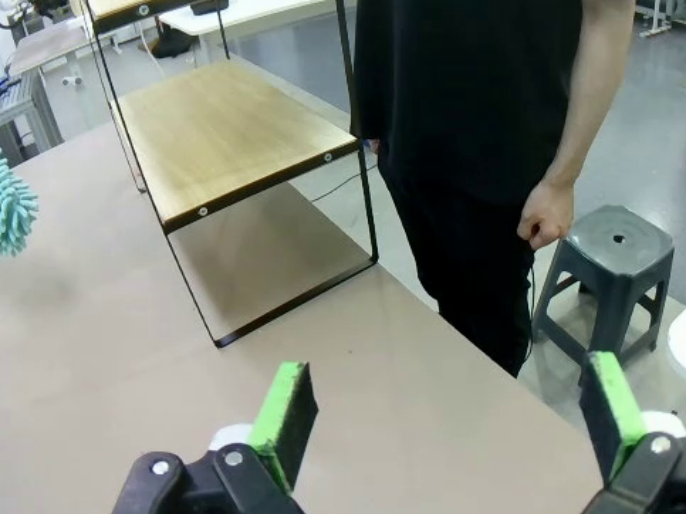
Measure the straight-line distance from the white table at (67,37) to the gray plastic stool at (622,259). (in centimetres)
250.0 cm
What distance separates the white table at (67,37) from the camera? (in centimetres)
193.1 cm
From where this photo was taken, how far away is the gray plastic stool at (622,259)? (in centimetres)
119.6 cm
